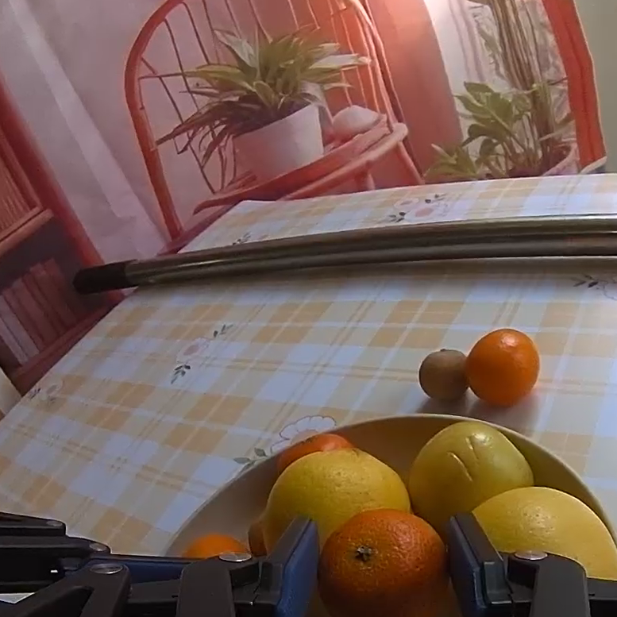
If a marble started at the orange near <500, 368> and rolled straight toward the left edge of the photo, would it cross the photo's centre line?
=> Yes
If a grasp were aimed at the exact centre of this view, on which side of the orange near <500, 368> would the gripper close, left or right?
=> Left
